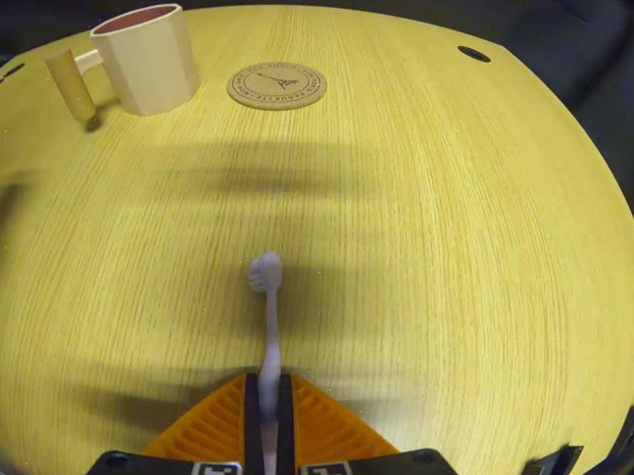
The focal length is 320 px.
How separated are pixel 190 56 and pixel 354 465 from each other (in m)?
0.291

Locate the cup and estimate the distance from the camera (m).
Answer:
[145,59], 0.163 m

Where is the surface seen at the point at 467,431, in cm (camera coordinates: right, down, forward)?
(9.2, 11.8, 12.9)

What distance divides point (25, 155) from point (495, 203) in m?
0.408

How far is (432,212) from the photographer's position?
197 mm

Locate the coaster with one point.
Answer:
(275, 84)

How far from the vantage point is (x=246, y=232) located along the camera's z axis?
0.574 feet

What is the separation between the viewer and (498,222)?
7.88 inches

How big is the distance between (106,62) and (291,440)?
10.74 inches

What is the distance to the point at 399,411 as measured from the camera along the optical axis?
0.438ft

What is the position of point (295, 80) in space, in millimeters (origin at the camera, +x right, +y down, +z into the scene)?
(-13, -164, 257)

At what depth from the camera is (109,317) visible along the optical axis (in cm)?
13.8

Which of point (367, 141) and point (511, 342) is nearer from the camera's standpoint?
point (511, 342)

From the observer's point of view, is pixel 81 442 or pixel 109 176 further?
pixel 109 176

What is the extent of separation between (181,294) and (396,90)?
0.892ft

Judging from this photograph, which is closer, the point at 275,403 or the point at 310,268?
the point at 275,403

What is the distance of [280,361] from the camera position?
136 millimetres

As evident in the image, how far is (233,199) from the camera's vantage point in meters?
0.185

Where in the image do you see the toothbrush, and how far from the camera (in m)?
(269, 324), 0.145 m

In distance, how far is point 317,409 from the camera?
10.4 centimetres
